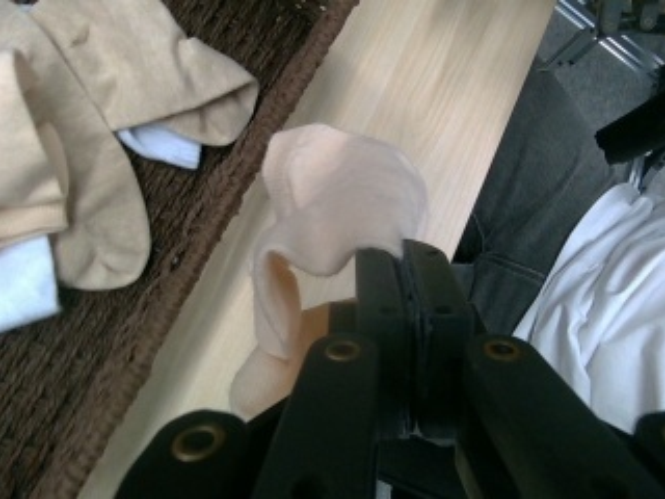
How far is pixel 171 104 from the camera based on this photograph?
26.5 cm

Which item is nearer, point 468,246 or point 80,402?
point 80,402

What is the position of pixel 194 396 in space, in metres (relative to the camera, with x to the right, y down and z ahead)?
(-0.088, 0.094, 0.293)

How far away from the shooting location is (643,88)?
1.28 meters

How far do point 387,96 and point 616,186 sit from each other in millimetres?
300

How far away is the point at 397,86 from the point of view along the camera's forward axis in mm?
343

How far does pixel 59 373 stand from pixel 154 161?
13.7cm

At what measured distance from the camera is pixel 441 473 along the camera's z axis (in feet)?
1.57

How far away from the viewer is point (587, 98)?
1226mm

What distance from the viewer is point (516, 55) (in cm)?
37.8

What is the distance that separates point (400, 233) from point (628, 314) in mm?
337

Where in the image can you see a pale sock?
(333,204)

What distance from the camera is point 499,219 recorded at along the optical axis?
476 mm

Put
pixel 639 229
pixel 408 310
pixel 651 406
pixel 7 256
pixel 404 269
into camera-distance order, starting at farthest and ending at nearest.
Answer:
pixel 639 229, pixel 651 406, pixel 7 256, pixel 404 269, pixel 408 310

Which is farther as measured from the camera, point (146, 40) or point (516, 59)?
point (516, 59)

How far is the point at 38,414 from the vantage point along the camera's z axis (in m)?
0.26

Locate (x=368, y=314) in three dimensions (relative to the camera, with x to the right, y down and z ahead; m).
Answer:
(0.007, 0.012, 0.084)

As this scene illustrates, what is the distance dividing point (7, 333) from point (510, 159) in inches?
17.17
